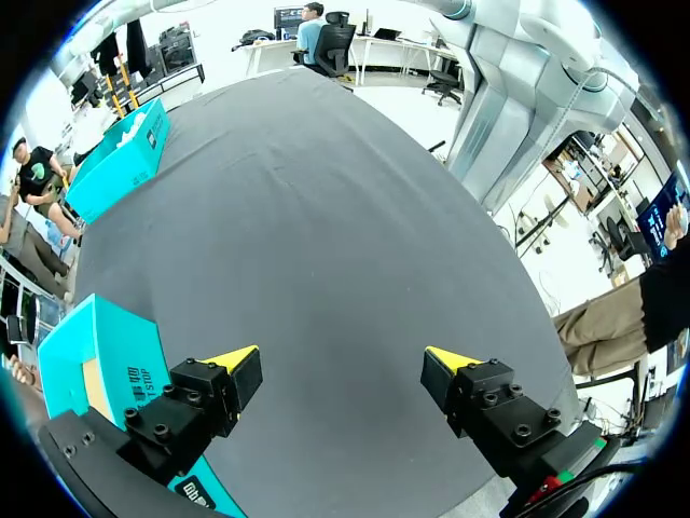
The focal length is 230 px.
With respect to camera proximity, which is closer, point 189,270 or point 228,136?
point 189,270

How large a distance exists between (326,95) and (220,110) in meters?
0.366

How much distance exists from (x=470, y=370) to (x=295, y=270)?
283 millimetres

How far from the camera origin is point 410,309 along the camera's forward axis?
0.311m

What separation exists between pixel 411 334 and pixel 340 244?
0.170m

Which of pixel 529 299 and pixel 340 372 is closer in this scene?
pixel 340 372

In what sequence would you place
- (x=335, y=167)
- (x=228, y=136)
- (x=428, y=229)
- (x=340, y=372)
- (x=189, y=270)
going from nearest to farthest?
(x=340, y=372) → (x=189, y=270) → (x=428, y=229) → (x=335, y=167) → (x=228, y=136)

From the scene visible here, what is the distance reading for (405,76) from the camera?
9.397ft

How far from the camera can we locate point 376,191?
1.330 ft

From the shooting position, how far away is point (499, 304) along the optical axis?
0.321 meters

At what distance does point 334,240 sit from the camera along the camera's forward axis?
35.3cm

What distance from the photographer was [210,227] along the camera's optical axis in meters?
0.350

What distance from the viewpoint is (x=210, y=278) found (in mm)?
309

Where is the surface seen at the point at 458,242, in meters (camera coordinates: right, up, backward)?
(0.206, 0.040, -0.369)

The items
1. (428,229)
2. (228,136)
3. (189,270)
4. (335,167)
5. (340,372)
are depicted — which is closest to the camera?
(340,372)

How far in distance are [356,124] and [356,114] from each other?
6.3 centimetres

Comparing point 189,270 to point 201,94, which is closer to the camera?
point 189,270

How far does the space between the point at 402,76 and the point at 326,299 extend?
4274 mm

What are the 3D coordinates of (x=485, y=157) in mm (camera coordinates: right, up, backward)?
(475, 358, -589)

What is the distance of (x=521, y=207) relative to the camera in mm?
1514

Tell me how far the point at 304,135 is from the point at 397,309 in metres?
0.442

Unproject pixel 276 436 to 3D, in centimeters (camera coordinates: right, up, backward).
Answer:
(-8.6, -22.0, -22.2)

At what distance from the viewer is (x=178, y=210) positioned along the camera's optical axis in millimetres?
362
